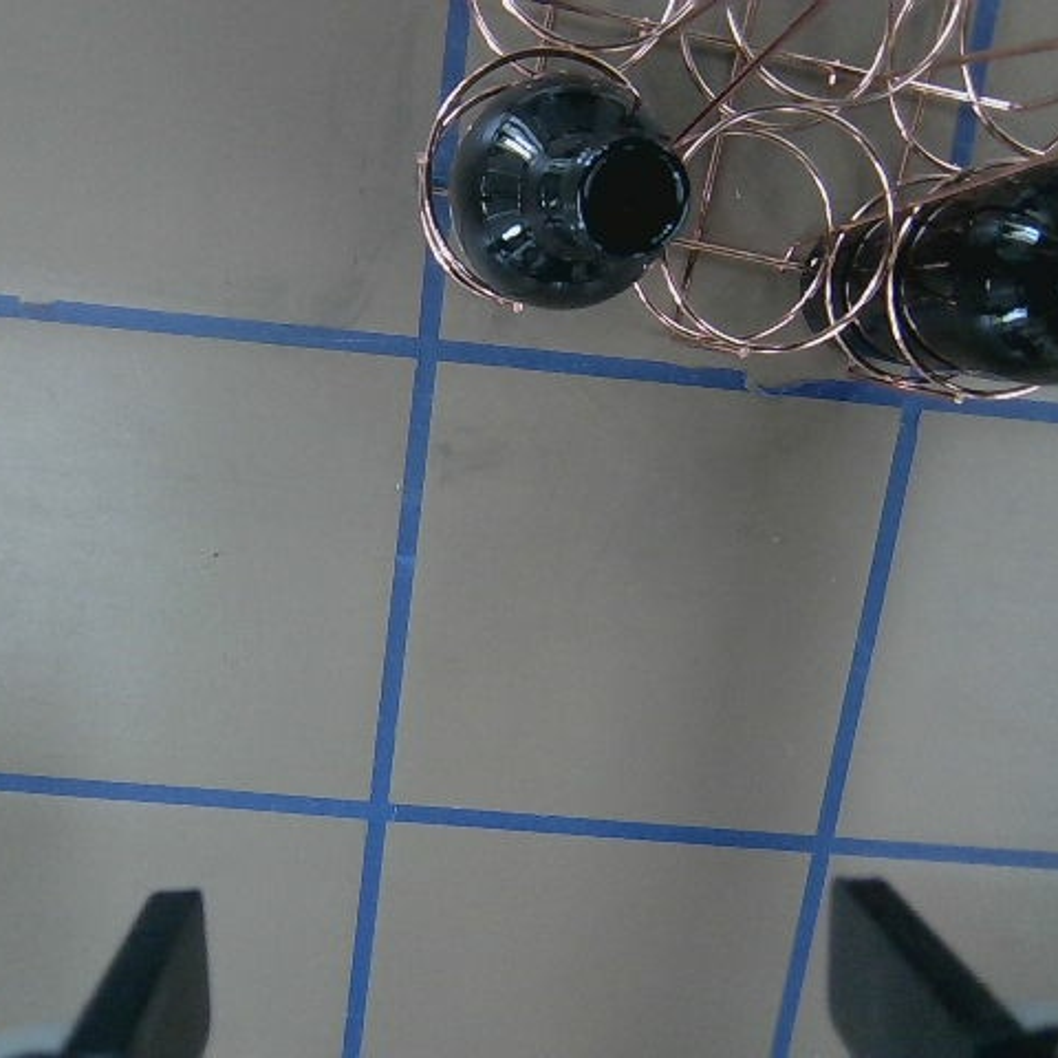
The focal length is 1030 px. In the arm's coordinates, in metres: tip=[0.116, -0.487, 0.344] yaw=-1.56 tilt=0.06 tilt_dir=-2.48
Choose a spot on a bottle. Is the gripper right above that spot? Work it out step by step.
Bottle: pixel (569, 186)
Going straight down, the gripper lands at: (435, 537)
Error right in the picture ~ 0.025 m
Error up in the picture ~ 0.123 m
Picture right, in the arm's axes = (cos(yaw), sin(yaw)) = (cos(-1.56), sin(-1.56)) = (0.011, -1.000)
Picture up, in the arm's axes = (-sin(yaw), cos(yaw)) = (1.000, 0.011)
Move = error right * picture right + error up * picture up = 0.025 * (0.011, -1.000) + 0.123 * (1.000, 0.011) = (0.123, -0.024) m
Target = tip + move = (0.116, -0.487) + (0.123, -0.024) = (0.239, -0.511) m
Distance to move = sqrt(0.123**2 + (-0.024)**2) = 0.125 m
Lined up (within 0.02 m)? 0.125 >= 0.02, so no
